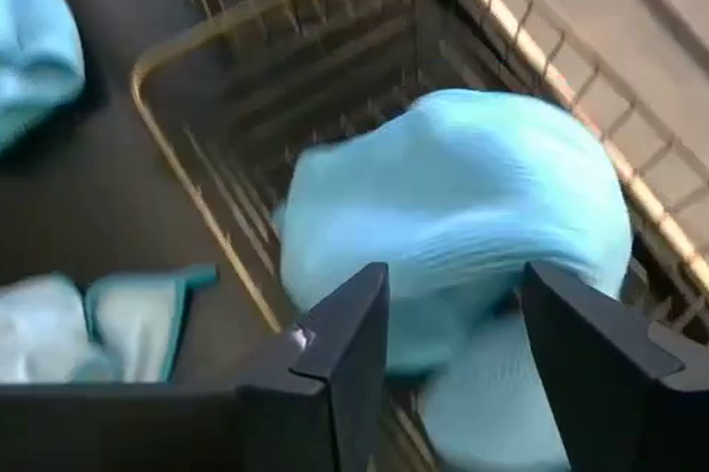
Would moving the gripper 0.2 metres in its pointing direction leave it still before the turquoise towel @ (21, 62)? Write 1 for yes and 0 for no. 1
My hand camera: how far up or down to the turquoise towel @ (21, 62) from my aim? 0.034 metres up
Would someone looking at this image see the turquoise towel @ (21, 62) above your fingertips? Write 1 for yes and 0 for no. 1
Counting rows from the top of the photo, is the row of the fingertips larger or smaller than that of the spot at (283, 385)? smaller
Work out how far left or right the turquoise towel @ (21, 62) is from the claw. 0.300 metres left
